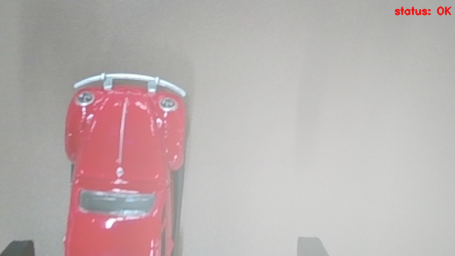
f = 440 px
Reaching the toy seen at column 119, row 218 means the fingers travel sixteen millimetres left, sixteen millimetres up and eleven millimetres back.
